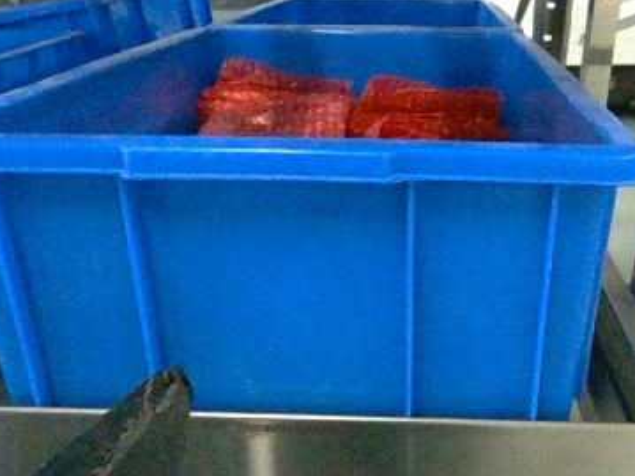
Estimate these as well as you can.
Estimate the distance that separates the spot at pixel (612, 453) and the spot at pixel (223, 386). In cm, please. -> 21.1 centimetres.
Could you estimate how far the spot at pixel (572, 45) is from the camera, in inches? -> 41.2 inches.
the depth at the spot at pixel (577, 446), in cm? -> 35.9 centimetres.
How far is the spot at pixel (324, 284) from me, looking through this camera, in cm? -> 35.5 centimetres.
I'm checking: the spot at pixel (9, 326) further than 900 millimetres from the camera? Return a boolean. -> False
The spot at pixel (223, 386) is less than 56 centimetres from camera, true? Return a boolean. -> True
